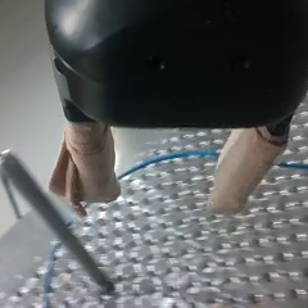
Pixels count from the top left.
Q1. How far away from the viewer does the point at <298, 135> sit in inches? Round it.
A1. Roughly 14 inches.

Q2. what depth is the slanted metal post at <49, 218> at
In inches, please. Round it.
A2. Roughly 9 inches.

Q3. Which is closest to the camera between the point at <149, 144> and the point at <3, 207>?
A3. The point at <149, 144>, I think.

Q4. I'd like the distance from the camera to the point at <34, 96>. In inches, please. Round it.
A4. 66 inches, roughly.

Q5. Estimate the camera's range to the point at <225, 217>. In inches, please. Round it.
A5. 13 inches from the camera.

Q6. Does the gap between the lens and the point at <23, 38> exceed 200 inches?
A6. No

